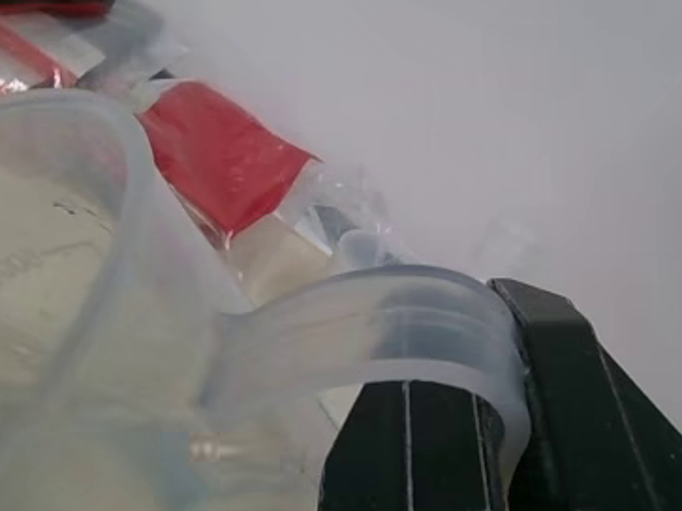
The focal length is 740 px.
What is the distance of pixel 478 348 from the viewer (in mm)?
72

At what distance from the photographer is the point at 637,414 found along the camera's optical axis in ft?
0.214

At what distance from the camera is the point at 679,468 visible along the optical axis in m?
0.061

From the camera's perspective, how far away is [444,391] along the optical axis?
0.069 metres

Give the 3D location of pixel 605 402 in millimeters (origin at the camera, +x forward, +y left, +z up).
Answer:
(66, -24, -13)

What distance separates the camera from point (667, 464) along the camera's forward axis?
0.061 metres

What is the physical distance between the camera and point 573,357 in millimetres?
71

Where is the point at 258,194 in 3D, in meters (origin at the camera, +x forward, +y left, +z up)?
(0.505, 0.054, 0.040)

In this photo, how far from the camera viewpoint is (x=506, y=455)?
2.68 inches

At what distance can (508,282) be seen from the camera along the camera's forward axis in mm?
88

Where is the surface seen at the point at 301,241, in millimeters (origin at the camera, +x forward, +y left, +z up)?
(525, 26, 10)

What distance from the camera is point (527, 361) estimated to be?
0.236 feet
